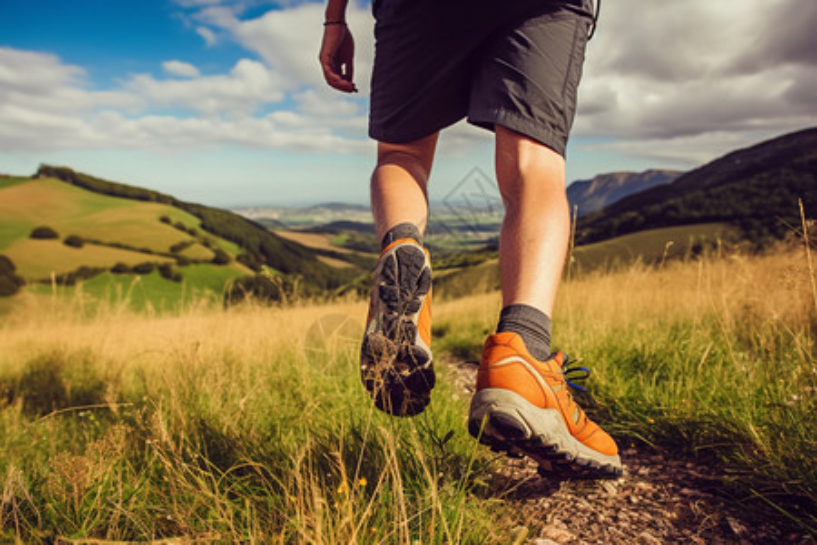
Input: How far is the grey ankle sock at column 527, row 327 from me, looking through this camera?
A) 50.9 inches B) 33.8 inches
Output: B
Input: How far is the orange hiking shoe at column 400, row 331 from me, looking through this camera?
A) 10.4 inches B) 18.7 inches C) 33.8 inches
Output: C
Input: How far is the surface at column 547, row 75 from me, looking through this camera?
A) 60.9 inches B) 34.5 inches C) 19.5 inches
Output: B
Input: How far is the surface at column 580, row 19 from me, looking through this camera?
A) 56.1 inches B) 34.9 inches C) 90.2 inches
Output: B
Input: How far is the surface at column 527, row 389 from me, looking through this camera?
A) 132.9 inches B) 66.5 inches C) 16.6 inches D) 33.2 inches
Output: D
Input: How far is the surface at column 532, row 280 from me, looking through this camera?
A) 16.5 inches B) 34.1 inches C) 70.4 inches
Output: B
